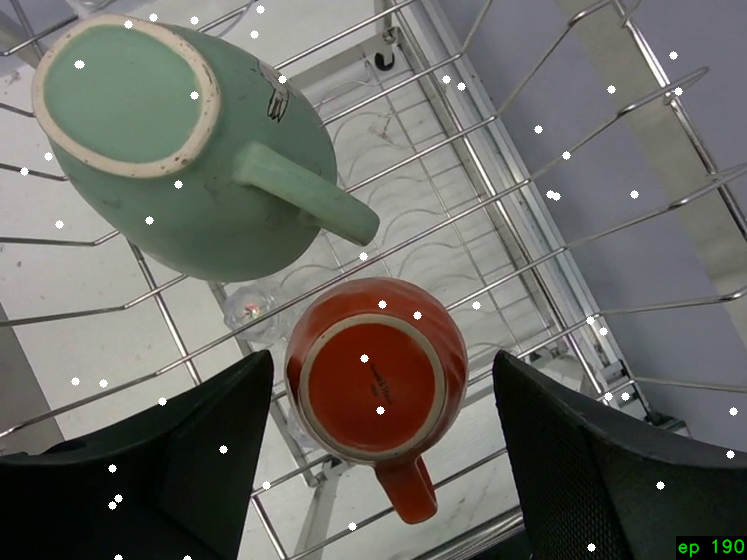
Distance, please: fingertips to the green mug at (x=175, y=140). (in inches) About 3.3 in
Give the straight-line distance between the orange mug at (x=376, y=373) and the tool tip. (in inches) About 1.1 in
